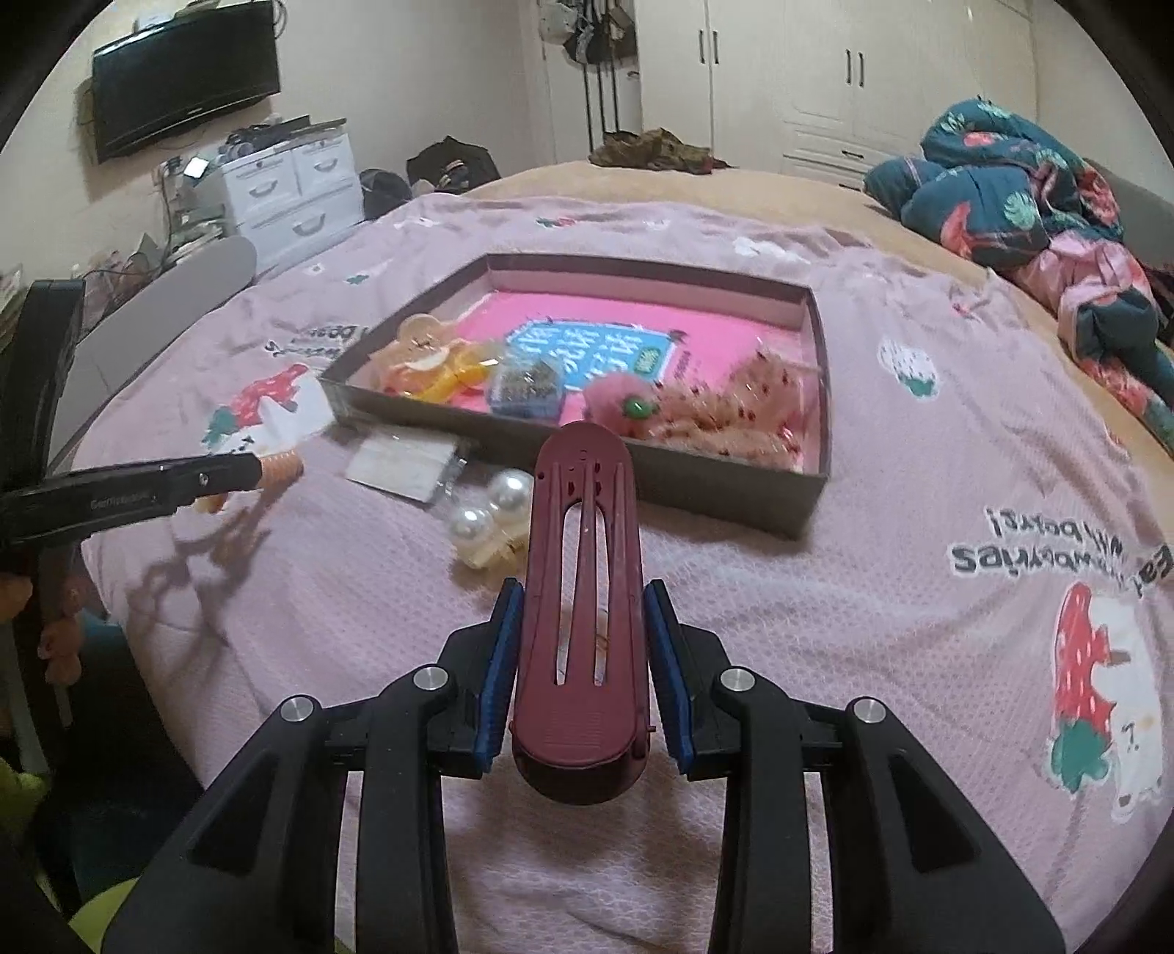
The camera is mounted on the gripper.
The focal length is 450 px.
Question: would the box at pixel (819,382) travel farther from the camera or closer to it on its way to the long maroon hair clip?
Answer: Closer

Question: Toward which side of the frame must the box at pixel (819,382) be moved to get to the long maroon hair clip? Say left or right.
Answer: Left

Question: To be at the long maroon hair clip, must the white card go farther from the camera or closer to it?
Answer: Closer

Question: which way does the white card need to move to get to the long maroon hair clip? left or right?
Answer: Right

Question: Is the 1.2 centimetres finger gap too small to fit the long maroon hair clip? (Y/N)
Answer: Y

